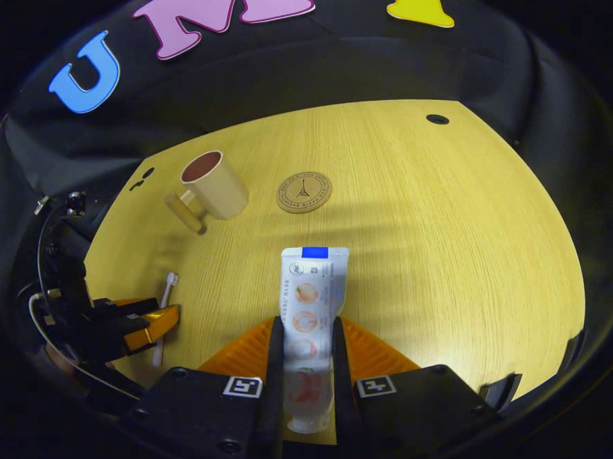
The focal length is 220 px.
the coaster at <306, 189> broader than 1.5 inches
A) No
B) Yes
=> B)
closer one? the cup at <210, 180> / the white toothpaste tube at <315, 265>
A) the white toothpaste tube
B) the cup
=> A)
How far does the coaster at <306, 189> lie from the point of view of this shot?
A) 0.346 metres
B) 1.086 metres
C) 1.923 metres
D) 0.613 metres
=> A)
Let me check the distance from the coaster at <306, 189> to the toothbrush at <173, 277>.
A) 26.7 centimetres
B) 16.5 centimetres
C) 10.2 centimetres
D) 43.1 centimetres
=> A)
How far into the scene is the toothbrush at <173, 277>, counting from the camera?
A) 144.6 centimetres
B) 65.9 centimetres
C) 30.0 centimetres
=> C)
